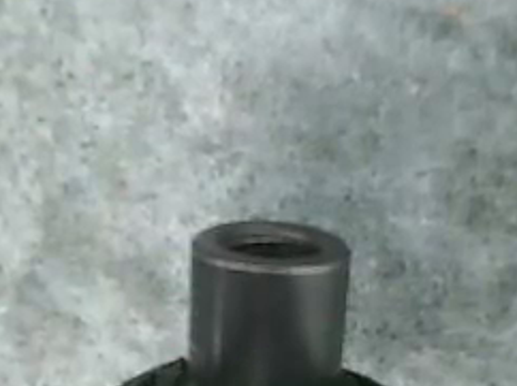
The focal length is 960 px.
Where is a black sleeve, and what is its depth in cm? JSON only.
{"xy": [265, 316], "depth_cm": 11.0}
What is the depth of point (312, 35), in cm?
13.2
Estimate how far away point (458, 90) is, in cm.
13.2
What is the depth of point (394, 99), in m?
0.133
